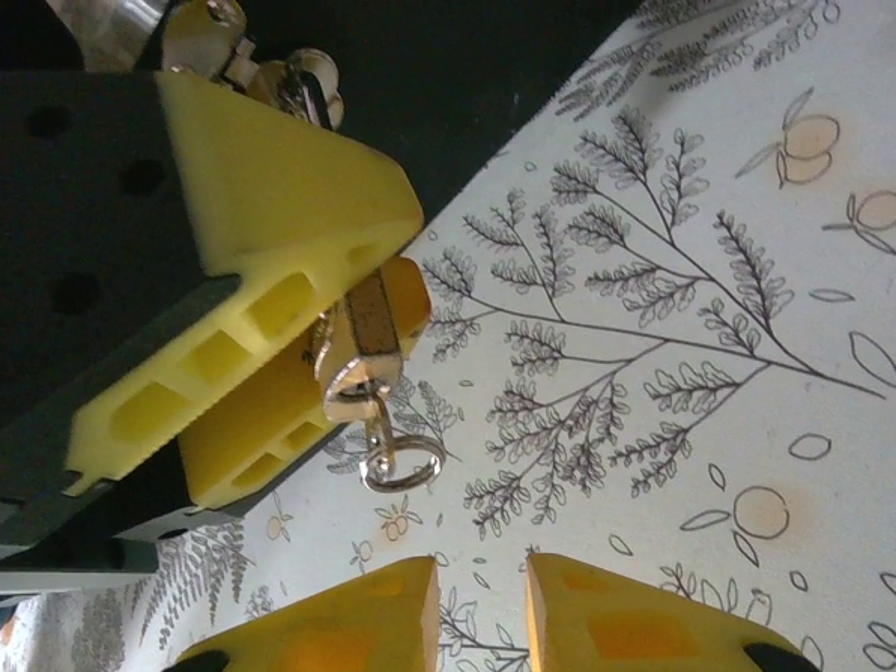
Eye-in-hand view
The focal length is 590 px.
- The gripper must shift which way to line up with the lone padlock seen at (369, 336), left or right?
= left
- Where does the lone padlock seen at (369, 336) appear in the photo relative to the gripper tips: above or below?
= above
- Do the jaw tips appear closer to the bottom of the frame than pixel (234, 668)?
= no
